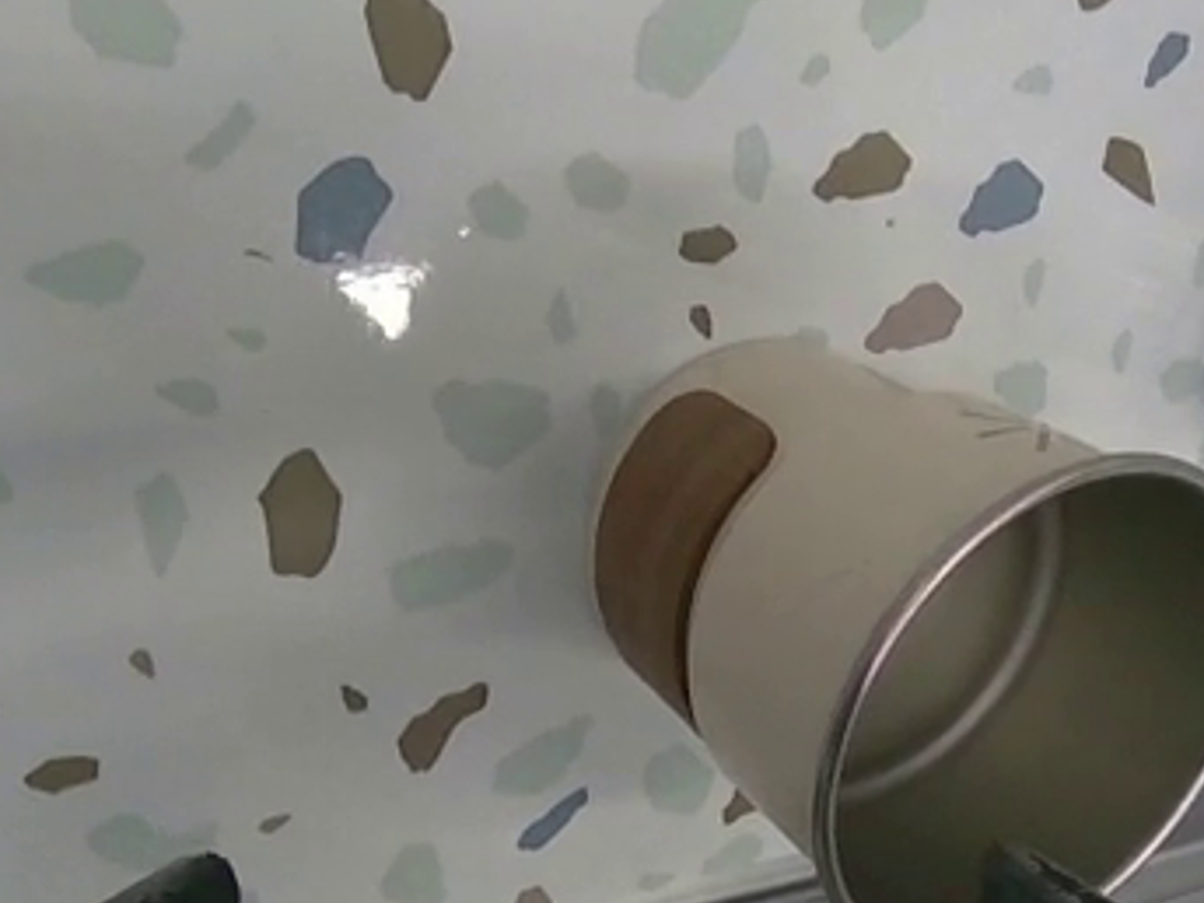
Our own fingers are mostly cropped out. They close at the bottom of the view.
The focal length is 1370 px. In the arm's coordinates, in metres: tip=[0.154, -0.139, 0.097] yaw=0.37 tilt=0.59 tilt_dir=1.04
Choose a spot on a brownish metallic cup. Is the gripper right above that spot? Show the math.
Brownish metallic cup: at (943, 666)
Where the gripper would land: (365, 565)
Error right in the image ≈ 0.093 m
Error up in the image ≈ -0.025 m
Image right, in the arm's axes = (cos(yaw), sin(yaw)) = (cos(0.37), sin(0.37)) = (0.932, 0.362)
Image up, in the arm's axes = (-sin(yaw), cos(yaw)) = (-0.362, 0.932)
Move = error right * image right + error up * image up = 0.093 * (0.932, 0.362) + (-0.025) * (-0.362, 0.932) = (0.096, 0.010) m
Goal = tip + move = (0.154, -0.139) + (0.096, 0.010) = (0.250, -0.129) m
Distance to move = sqrt(0.096^2 + 0.010^2) = 0.097 m
Lined up (within 0.02 m)? 0.097 >= 0.02, so no
